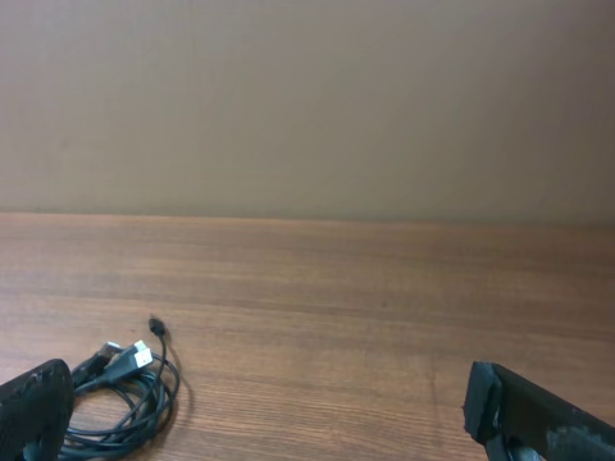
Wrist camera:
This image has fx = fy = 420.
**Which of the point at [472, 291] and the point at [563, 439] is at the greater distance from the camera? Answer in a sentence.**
The point at [472, 291] is the more distant one.

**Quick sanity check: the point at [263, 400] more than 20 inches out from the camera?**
no

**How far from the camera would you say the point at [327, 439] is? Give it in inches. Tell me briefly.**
About 11.5 inches from the camera.

